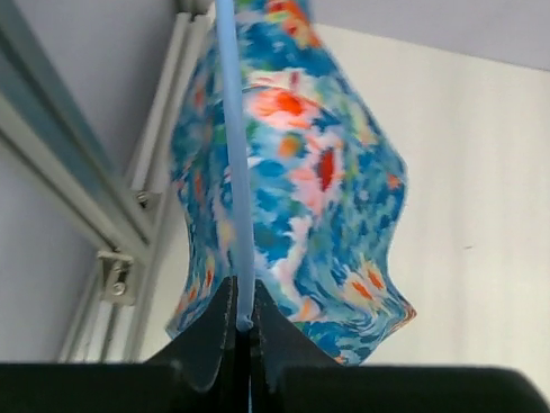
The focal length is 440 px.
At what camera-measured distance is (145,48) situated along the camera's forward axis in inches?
20.19

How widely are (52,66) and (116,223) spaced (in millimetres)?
151

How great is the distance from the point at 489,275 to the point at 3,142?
48.0cm

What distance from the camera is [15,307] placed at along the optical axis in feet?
1.048

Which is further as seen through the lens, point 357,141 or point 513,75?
point 513,75

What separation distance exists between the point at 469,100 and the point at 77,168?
1.651 ft

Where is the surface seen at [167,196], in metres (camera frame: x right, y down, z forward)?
(-0.119, -0.011, 0.479)

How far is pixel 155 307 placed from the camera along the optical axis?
45.3 centimetres

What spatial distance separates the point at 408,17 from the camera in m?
0.573

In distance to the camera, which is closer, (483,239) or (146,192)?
(146,192)

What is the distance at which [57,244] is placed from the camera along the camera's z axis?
36.3cm

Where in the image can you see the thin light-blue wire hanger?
(234,127)

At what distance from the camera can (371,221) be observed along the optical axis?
0.227 meters

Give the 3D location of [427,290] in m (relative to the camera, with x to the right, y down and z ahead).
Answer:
(0.167, 0.093, 0.482)

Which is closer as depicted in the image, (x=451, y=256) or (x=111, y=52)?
(x=111, y=52)

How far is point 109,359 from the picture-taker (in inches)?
16.30

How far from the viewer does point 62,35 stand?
333 millimetres

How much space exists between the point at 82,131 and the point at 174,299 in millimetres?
256
